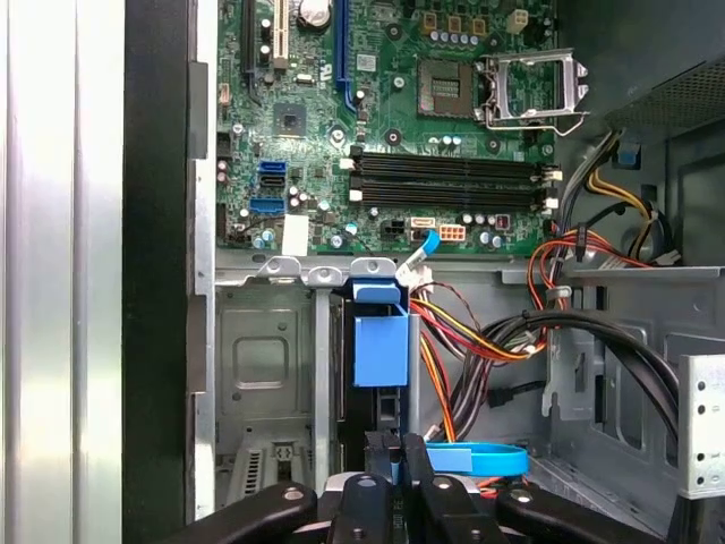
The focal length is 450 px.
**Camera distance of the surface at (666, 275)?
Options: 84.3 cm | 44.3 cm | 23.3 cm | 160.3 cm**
23.3 cm

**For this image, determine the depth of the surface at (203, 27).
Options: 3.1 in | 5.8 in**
5.8 in

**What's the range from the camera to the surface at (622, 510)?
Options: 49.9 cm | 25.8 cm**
25.8 cm

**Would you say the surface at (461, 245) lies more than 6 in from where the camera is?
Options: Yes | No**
Yes

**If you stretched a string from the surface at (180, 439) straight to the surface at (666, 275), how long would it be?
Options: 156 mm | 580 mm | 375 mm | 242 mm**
242 mm

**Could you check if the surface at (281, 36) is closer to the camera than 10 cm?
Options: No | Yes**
No

